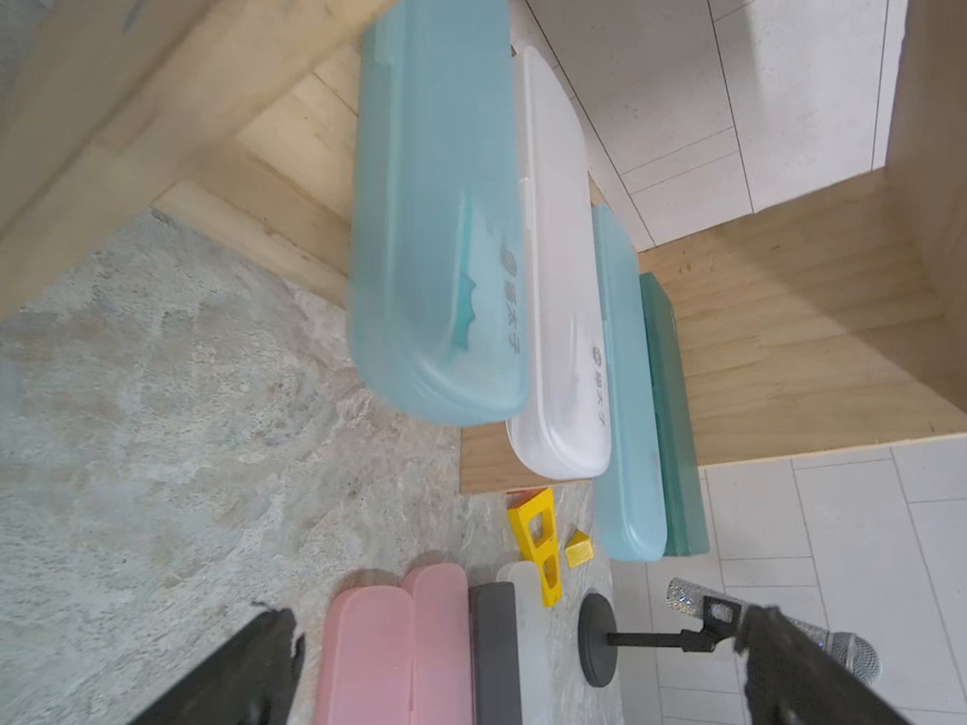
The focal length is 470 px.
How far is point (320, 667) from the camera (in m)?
0.320
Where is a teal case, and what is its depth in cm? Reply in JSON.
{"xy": [628, 490], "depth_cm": 24.8}
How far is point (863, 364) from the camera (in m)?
0.335
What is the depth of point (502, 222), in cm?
18.0
